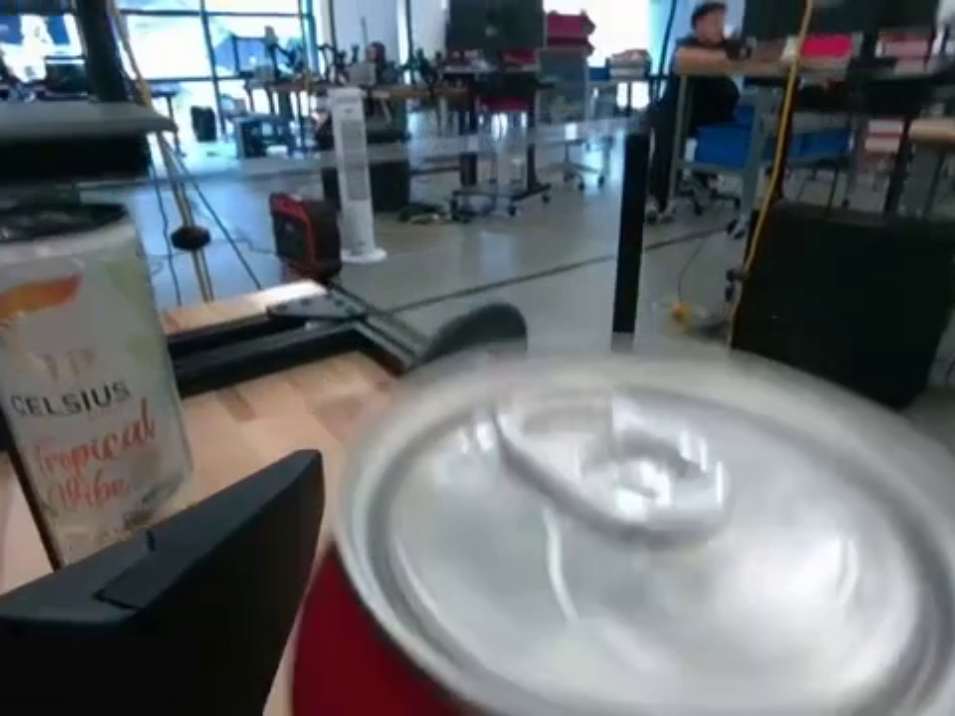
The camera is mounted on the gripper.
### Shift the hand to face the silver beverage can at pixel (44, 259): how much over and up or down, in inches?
5.8 to the left, 0.6 up

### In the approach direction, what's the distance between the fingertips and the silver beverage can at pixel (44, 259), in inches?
4.1

